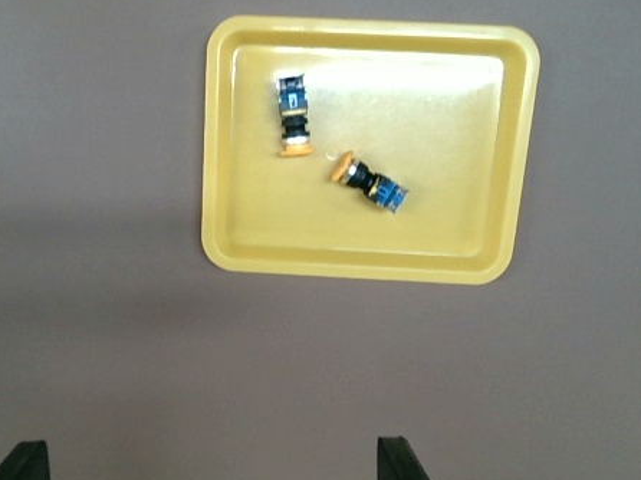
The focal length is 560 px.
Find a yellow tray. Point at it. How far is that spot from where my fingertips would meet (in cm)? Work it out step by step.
Where the fingertips would meet: pixel (213, 449), depth ≈ 16.4 cm
Yellow tray: pixel (430, 101), depth ≈ 58.9 cm
Ahead = object depth − fingertip depth = 58.9 − 16.4 = 42.5 cm
Right of the fingertips ≈ 20.2 cm
Down from the fingertips ≈ -21.4 cm
Distance = √(ahead² + right² + down²) = √(42.5² + 20.2² + (-21.4)²) = 51.7 cm
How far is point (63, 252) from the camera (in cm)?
64.3
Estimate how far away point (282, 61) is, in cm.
58.9
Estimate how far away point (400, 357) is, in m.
0.645
